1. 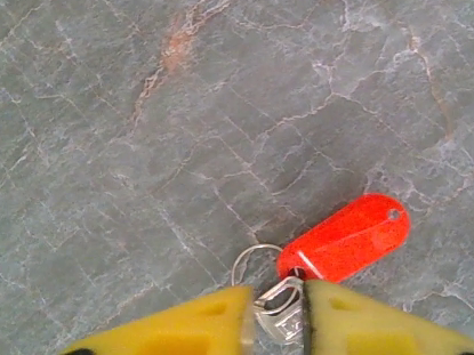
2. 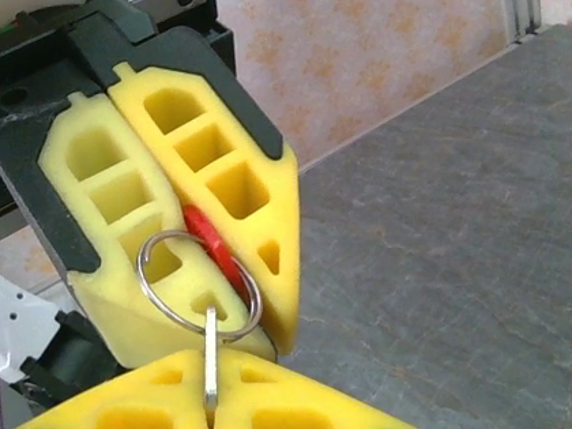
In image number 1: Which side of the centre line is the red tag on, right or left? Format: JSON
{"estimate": "right"}
